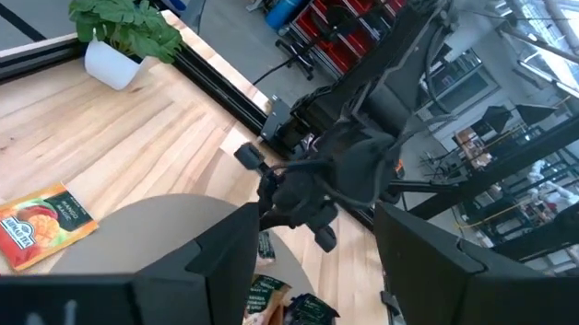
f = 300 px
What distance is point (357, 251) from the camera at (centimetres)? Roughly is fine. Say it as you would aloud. sixty-seven centimetres
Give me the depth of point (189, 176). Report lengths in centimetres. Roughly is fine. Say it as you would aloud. forty-six centimetres
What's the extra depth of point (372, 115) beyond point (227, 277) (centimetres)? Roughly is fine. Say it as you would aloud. thirty centimetres
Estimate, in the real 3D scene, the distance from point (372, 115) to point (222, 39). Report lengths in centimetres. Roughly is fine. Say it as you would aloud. two hundred eighty centimetres
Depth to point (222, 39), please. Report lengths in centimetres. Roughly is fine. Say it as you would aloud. two hundred eighty-three centimetres
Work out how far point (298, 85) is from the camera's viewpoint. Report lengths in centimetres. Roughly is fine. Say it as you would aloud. three hundred forty-seven centimetres
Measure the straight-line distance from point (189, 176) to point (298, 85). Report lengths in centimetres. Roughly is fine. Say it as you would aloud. three hundred sixteen centimetres
